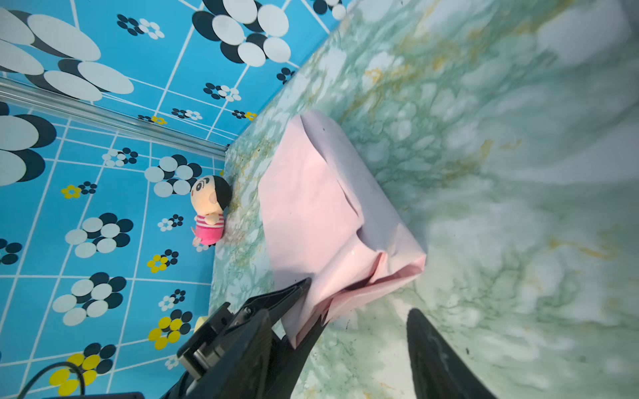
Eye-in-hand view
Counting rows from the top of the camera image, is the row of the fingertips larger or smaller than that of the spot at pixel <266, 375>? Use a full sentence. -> The row number is smaller for the fingertips.
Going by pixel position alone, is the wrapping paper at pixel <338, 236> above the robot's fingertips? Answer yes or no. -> Yes.
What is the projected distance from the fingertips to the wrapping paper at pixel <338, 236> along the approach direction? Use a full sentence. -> For the fingertips to be even with the wrapping paper at pixel <338, 236>, the arm must advance 8.6 centimetres.
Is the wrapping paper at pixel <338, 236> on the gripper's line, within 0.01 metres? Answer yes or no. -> No
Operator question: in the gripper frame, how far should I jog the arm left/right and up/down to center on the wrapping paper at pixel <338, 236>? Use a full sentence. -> The alignment correction needed for the wrapping paper at pixel <338, 236> in the gripper's own frame is 0.4 centimetres right and 2.1 centimetres down.
